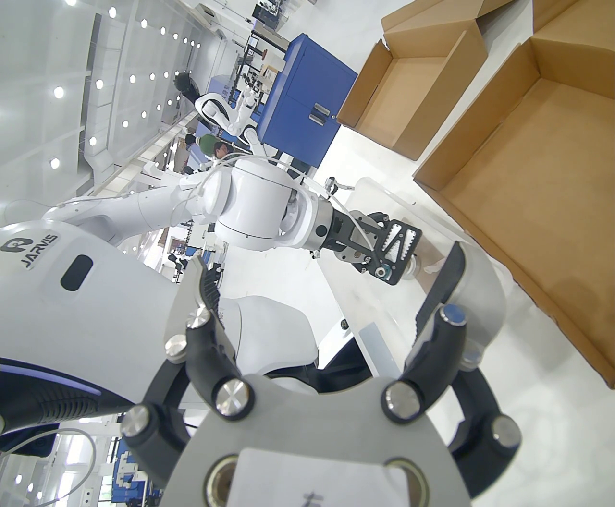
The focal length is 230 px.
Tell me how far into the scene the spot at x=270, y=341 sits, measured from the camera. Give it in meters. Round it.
0.46 meters.
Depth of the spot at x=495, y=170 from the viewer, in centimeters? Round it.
31 centimeters.
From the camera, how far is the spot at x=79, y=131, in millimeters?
3695 millimeters.
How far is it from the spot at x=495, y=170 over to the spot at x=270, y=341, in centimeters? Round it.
48 centimeters.
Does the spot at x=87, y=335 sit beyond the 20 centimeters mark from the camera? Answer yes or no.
Yes.
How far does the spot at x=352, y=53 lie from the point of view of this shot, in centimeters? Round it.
256 centimeters.
